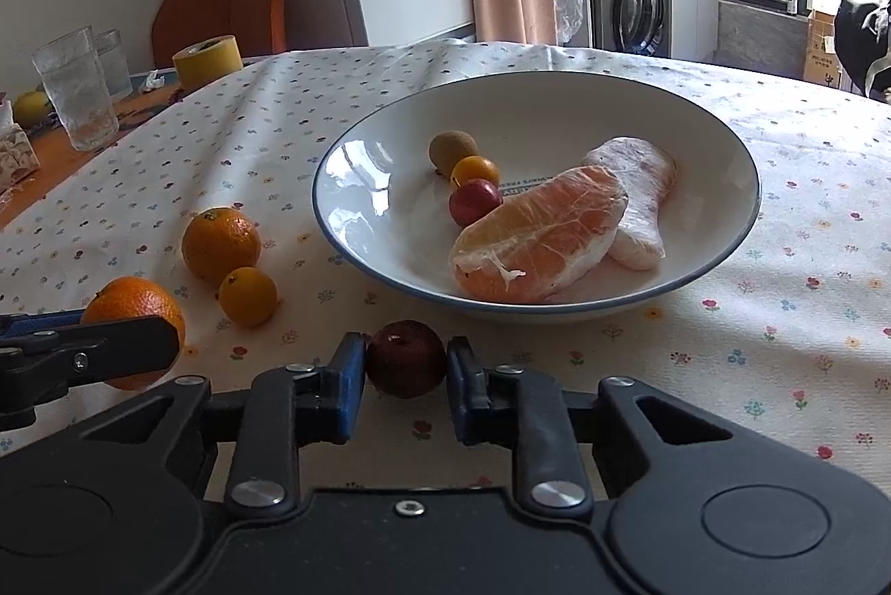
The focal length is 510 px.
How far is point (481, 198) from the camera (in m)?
0.221
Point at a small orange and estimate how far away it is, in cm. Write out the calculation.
Location: (249, 296)
Edges: (227, 275), (269, 318)
Size in the image = √((269 - 227)² + (318 - 275)²) = 60 px
Physical size ≈ 2.6 cm
Depth = focal length × physical size / size in the image = 510 × 2.6 / 60 = 22.1 cm
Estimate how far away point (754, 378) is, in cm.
14.7
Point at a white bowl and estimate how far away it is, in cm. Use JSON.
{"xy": [381, 182], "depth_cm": 26.4}
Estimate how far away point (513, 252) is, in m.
0.181
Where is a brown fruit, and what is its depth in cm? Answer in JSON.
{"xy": [453, 152], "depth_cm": 26.7}
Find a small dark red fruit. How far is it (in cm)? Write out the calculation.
Location: (406, 359)
Edges: (406, 320), (406, 399)
Size in the image = 399 - 320 = 79 px
Physical size ≈ 2.1 cm
Depth = focal length × physical size / size in the image = 510 × 2.1 / 79 = 13.6 cm
